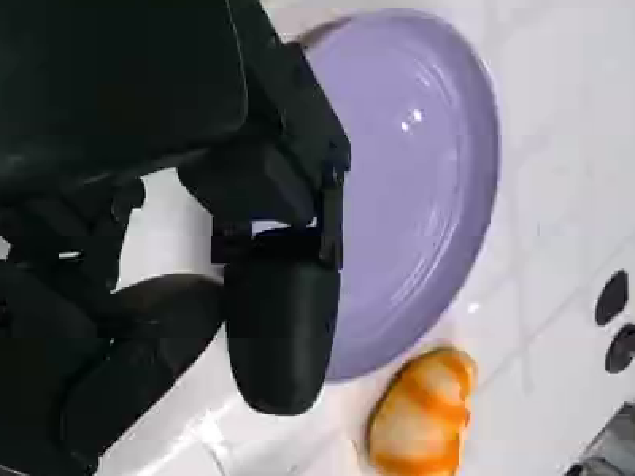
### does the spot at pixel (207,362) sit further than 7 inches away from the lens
Yes

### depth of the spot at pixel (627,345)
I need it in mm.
About 673 millimetres

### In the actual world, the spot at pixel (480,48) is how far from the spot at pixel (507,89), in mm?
About 42 millimetres

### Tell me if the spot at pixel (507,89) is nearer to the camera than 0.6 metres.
Yes

